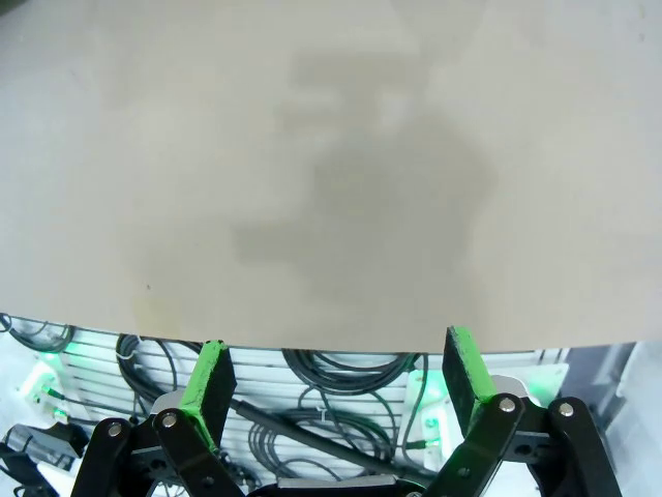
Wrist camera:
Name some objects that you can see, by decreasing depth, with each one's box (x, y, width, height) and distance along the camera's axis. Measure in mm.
- coiled black cable: [248, 408, 145, 72]; 562 mm
- coiled black cable: [116, 334, 86, 70]; 514 mm
- coiled black cable: [0, 314, 74, 40]; 504 mm
- coiled black cable: [282, 349, 137, 47]; 481 mm

